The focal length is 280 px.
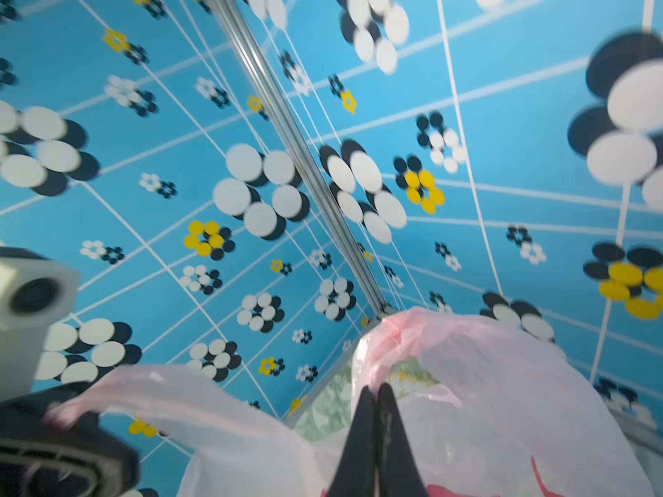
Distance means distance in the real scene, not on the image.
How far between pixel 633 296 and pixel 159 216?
0.802 meters

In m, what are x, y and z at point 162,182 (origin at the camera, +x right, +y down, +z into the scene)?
(-0.330, -0.125, 0.610)

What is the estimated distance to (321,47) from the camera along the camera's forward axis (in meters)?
0.486

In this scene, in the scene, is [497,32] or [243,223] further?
[243,223]

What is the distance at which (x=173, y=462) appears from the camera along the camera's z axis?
2.294ft

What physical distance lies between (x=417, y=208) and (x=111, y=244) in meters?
0.585

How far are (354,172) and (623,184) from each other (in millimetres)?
466

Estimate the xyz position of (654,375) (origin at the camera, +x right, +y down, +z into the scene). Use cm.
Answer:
(46.7, 17.4, 33.8)

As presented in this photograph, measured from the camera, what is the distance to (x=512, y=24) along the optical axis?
0.257m

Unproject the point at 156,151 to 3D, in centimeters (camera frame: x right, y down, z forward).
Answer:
(-33.5, -17.9, 59.6)

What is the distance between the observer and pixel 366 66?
43.4cm

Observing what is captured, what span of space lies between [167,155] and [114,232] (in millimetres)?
168

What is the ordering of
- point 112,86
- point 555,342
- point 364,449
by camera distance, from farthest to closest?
point 112,86
point 555,342
point 364,449

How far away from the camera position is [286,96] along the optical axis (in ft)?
2.148

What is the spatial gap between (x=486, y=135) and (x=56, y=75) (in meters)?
0.685

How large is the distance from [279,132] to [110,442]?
65.0 cm

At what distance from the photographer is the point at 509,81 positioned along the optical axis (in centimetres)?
28.7

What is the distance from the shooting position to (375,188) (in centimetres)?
59.9

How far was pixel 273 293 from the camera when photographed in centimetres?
76.2

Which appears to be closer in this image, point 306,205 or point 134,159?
point 134,159

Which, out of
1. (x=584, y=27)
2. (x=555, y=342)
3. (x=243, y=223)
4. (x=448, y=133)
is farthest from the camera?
(x=243, y=223)

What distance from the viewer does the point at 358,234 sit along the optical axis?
2.585ft

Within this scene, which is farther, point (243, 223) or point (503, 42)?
point (243, 223)
